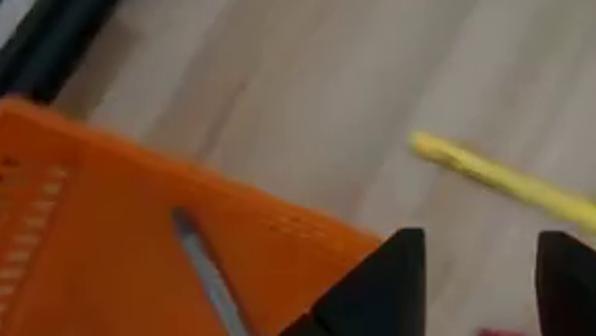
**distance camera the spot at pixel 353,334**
Roughly 70 millimeters

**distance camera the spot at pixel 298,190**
Roughly 289 millimeters

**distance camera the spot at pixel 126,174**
Roughly 292 millimeters

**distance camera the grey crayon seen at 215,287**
Roughly 281 millimeters

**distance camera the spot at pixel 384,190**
Roughly 285 millimeters

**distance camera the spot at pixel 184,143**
Roughly 295 millimeters

